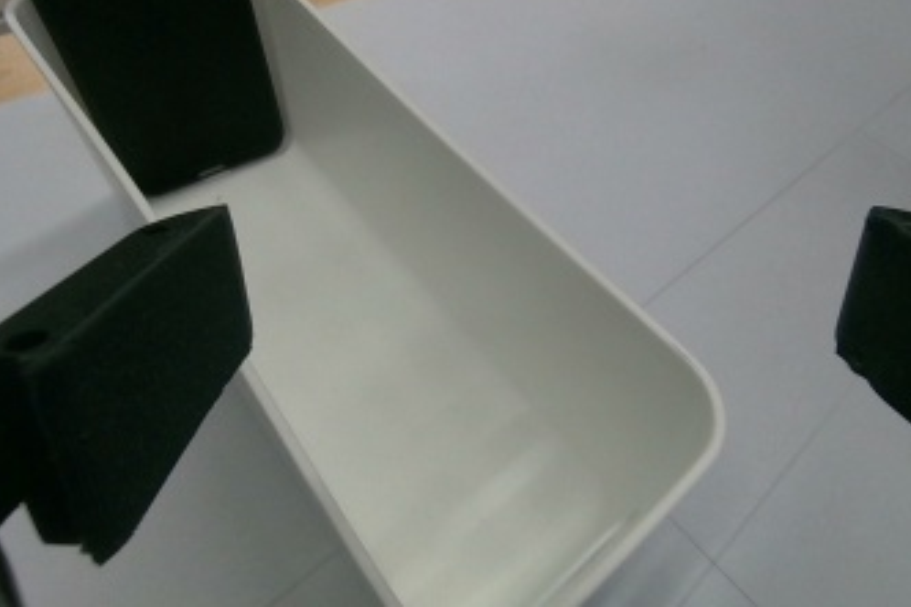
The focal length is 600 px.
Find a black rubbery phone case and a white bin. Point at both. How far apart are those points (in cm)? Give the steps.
Black rubbery phone case: pixel (144, 9), depth ~ 23.9 cm
White bin: pixel (495, 416), depth ~ 24.2 cm
Difference across the image ~ 21.7 cm
Depth difference = 24.2 - 23.9 = 0.3 cm
Straight-line distance = sqrt(difference across the image**2 + depth difference**2) = sqrt(21.7**2 + 0.3**2) = 21.7 cm
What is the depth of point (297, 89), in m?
0.281
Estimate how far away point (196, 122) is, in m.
0.278
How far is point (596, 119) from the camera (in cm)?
37.2
